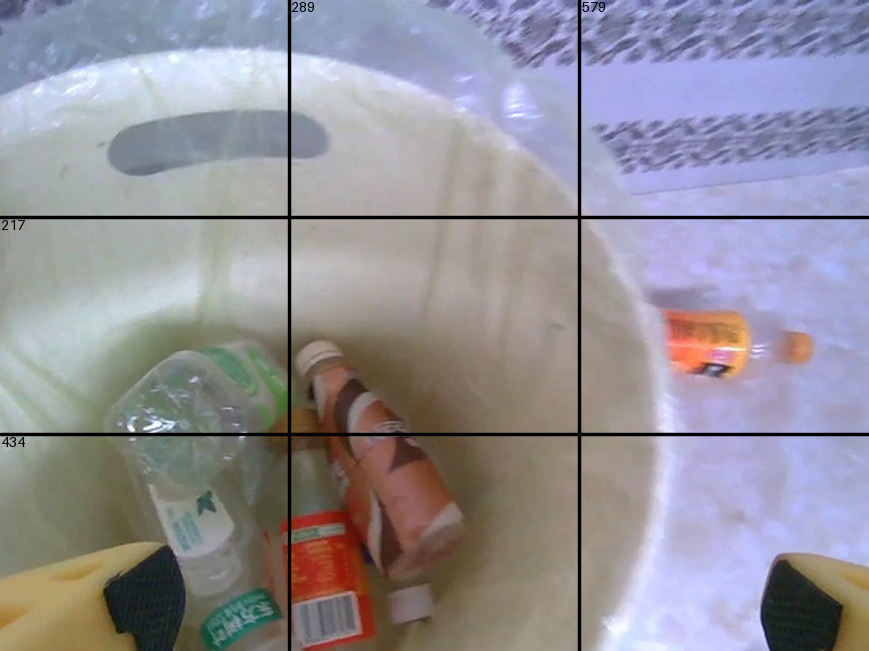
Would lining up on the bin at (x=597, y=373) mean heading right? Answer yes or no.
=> yes
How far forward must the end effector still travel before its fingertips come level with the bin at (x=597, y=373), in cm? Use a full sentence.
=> To be level with the bin at (x=597, y=373), the gripper must still advance 13.6 centimetres.
